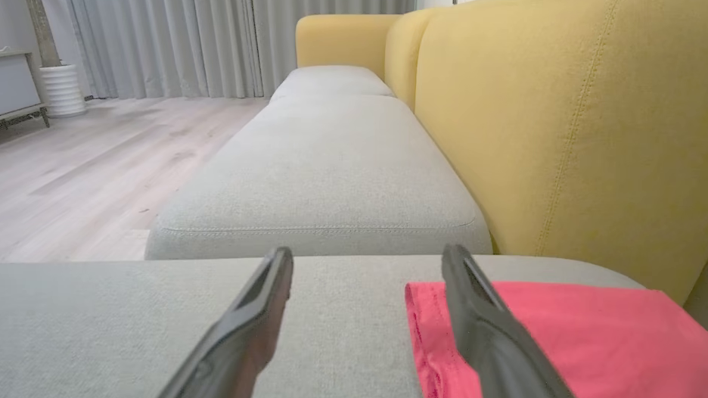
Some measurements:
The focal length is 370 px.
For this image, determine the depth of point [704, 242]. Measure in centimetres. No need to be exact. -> Roughly 51 cm
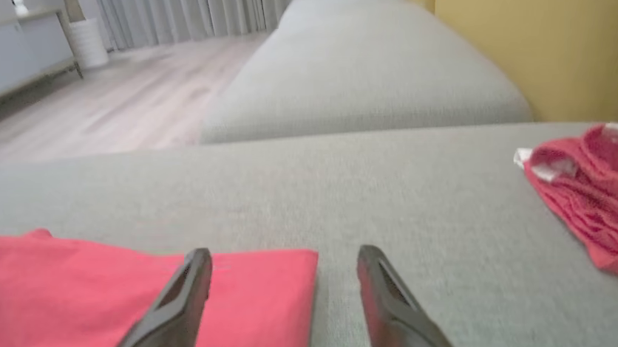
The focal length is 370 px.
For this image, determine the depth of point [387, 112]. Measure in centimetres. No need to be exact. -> Roughly 58 cm
